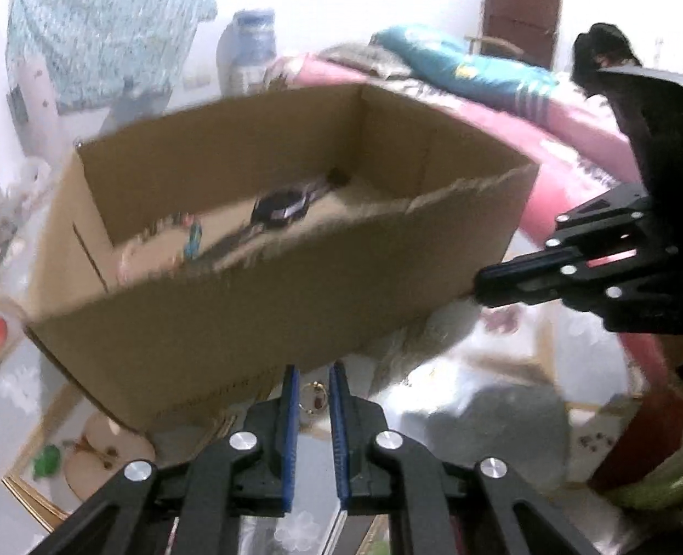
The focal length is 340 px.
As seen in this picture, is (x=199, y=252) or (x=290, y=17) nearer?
(x=199, y=252)

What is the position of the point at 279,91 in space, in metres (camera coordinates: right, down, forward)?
(-0.053, -0.173, 0.275)

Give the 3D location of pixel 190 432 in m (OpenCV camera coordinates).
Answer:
(-0.084, 0.087, 0.162)

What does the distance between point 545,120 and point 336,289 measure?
65.7 centimetres

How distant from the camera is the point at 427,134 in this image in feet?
0.868

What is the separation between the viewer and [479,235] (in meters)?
0.196

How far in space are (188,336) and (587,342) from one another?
28.9 centimetres

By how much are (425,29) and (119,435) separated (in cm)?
104.1

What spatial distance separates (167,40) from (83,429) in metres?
2.112

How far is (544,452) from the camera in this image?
16.1cm

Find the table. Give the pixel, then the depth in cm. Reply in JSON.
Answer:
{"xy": [473, 421], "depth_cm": 17.9}

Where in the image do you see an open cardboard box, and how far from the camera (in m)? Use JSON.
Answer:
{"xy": [254, 311], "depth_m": 0.131}

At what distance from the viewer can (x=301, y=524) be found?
13.3cm

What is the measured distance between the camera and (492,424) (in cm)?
17.7

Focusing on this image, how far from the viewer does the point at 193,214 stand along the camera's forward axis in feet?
0.979

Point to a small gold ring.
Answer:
(313,399)

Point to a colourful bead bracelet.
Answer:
[191, 242]

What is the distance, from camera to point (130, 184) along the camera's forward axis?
0.247 meters

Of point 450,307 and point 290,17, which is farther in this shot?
point 290,17

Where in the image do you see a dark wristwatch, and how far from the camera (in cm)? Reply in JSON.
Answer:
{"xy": [282, 207], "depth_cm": 29.2}

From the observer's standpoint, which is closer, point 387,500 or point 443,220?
point 387,500

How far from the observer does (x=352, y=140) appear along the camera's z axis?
0.344 meters
